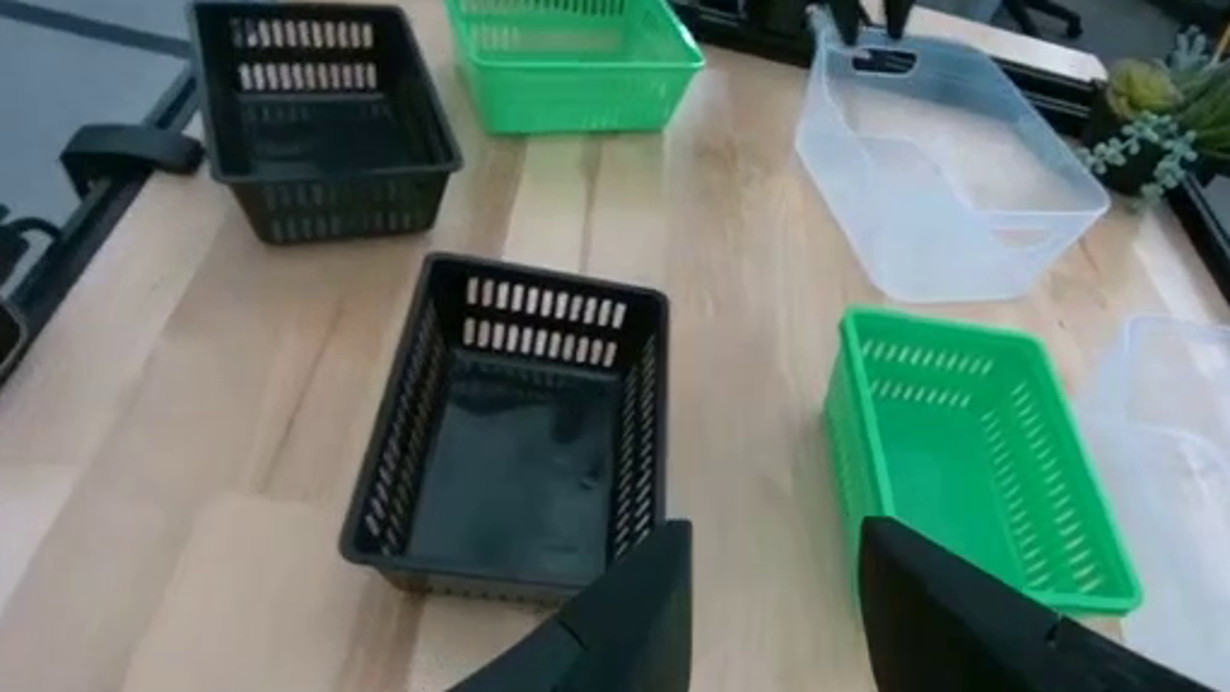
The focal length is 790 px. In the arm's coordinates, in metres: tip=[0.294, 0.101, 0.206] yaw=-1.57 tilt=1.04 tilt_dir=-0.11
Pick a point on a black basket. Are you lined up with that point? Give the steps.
Black basket: pixel (334, 153)
Where the gripper would land if it went straight down: below the image
Offset right in the image ≈ -0.186 m
Offset up in the image ≈ 0.339 m
Image right, in the arm's axes = (cos(yaw), sin(yaw)) = (cos(-1.57), sin(-1.57)) = (0.001, -1.000)
Image up, in the arm's axes = (-sin(yaw), cos(yaw)) = (1.000, 0.001)
Move = offset right · image right + offset up · image up = -0.186 · (0.001, -1.000) + 0.339 · (1.000, 0.001) = (0.339, 0.186) m
Target = tip + move = (0.294, 0.101) + (0.339, 0.186) = (0.633, 0.287) m
Length of the move = √(0.339² + 0.186²) = 0.387 m
Lined up (within 0.02 m)? 0.387 ≥ 0.02, so no
